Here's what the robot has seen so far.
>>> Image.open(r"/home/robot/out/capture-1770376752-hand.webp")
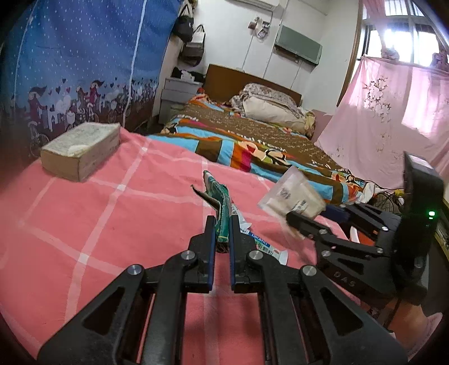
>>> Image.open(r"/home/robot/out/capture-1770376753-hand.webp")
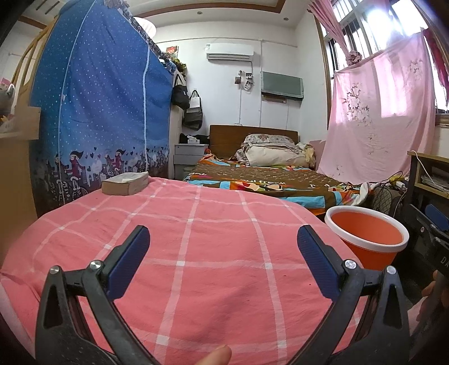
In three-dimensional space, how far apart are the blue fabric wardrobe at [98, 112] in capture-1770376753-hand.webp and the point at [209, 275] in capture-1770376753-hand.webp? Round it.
I get 94 cm.

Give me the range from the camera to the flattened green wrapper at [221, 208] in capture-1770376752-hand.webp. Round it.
About 13 cm.

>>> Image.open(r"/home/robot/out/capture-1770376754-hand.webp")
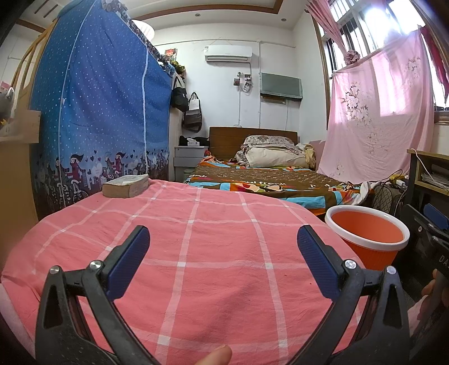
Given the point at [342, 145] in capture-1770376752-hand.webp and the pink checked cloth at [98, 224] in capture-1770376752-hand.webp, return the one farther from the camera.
My answer is the point at [342, 145] in capture-1770376752-hand.webp.

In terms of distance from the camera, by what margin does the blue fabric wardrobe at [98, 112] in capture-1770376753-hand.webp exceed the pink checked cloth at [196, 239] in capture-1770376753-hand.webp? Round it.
The blue fabric wardrobe at [98, 112] in capture-1770376753-hand.webp is 46 cm farther back.

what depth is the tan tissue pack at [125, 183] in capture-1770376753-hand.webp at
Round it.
I'd say 37 cm.

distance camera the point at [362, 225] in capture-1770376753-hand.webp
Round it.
I'd estimate 41 cm.

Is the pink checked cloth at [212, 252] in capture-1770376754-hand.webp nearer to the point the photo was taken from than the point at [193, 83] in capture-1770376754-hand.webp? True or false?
true

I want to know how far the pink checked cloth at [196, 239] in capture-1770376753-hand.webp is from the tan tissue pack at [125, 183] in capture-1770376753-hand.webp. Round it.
Roughly 25 cm.

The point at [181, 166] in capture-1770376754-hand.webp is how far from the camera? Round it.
The camera is 230 cm from the point at [181, 166] in capture-1770376754-hand.webp.

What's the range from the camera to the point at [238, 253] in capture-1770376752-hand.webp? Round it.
8 cm.

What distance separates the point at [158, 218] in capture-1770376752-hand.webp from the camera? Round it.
Depth: 16 cm.

